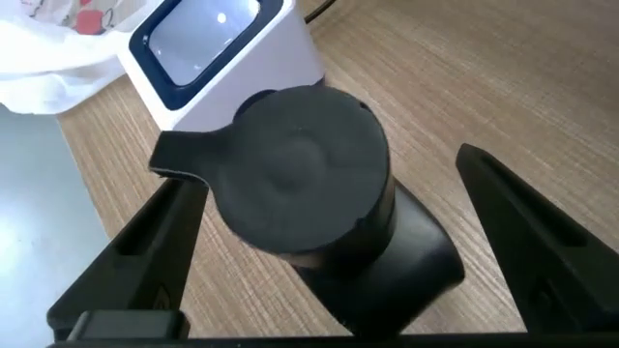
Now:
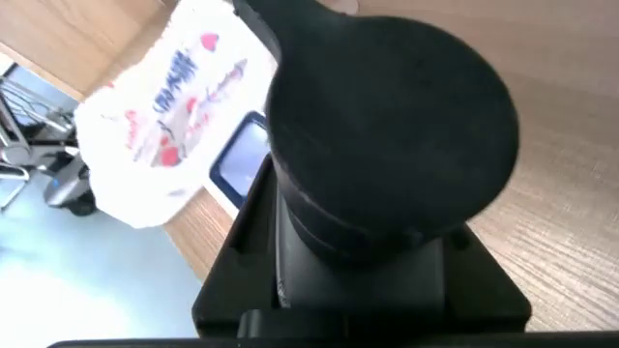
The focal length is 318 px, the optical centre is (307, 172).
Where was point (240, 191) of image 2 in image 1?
[174, 76]
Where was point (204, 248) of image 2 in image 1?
[112, 162]
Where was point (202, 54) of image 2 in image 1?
out of view
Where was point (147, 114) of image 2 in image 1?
out of view
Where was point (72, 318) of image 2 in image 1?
out of view
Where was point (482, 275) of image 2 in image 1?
on the gripper
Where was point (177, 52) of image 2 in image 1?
out of view
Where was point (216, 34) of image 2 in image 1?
out of view
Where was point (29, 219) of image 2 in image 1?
out of view
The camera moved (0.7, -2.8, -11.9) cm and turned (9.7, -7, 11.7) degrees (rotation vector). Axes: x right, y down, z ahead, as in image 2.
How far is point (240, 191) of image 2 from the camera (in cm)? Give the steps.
Same point in image 1: (174, 76)
Lens distortion: small
Corrected for the turn = (174, 76) rotated by (-9.7, 7, -11.7) degrees = (210, 158)
Parallax in y = 158 - 191 = -33 px
Pixels from centre = 158 - 172 = -14 px
Depth = (focal length × move down - pixels from centre × move ahead) / parallax = (318 × (-2.8) - (-14) × (-11.9)) / (-33) = (-890.4 - 166.6) / (-33) = -1057 / (-33) = 32.0 cm
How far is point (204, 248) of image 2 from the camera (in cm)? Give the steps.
Same point in image 1: (112, 162)
Lens distortion: small
Corrected for the turn = (112, 162) rotated by (-9.7, 7, -11.7) degrees = (166, 249)
Parallax in x = 166 - 204 = -38 px
Pixels from centre = 166 - 307 = -141 px
Depth = (focal length × move right - pixels from centre × move ahead) / parallax = (318 × 0.7 - (-141) × (-11.9)) / (-38) = (222.6 - 1677.9) / (-38) = -1455.3 / (-38) = 38.3 cm
